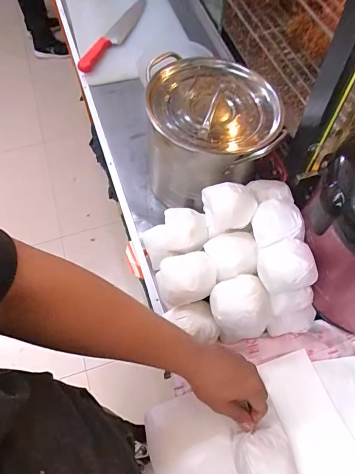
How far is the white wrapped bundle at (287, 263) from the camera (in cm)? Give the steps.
Endpoints: (258, 275), (314, 257)
Real span ≈ 8.1 cm
Span in pixels = √((314 - 258)² + (275 - 257)²) = 59 px
Focal length ≈ 360 px
Distance from the camera = focal length × real span / span in pixels = 360 × 8.1 / 59 = 49.4 cm
